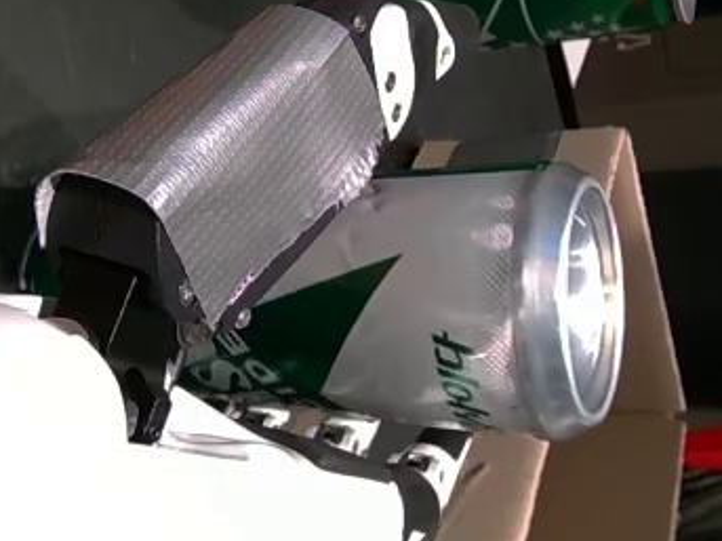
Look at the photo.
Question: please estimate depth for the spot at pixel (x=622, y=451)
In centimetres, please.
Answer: That's 45.2 centimetres.

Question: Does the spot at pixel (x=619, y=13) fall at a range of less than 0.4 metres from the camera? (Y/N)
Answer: Y

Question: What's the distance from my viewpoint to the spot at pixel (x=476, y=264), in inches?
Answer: The spot at pixel (x=476, y=264) sits about 6.0 inches away.

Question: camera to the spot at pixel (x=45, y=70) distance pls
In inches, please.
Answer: Estimated at 7.7 inches.

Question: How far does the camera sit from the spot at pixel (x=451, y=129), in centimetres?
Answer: The depth is 41.8 centimetres.

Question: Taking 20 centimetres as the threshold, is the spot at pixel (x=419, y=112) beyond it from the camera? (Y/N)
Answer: Y

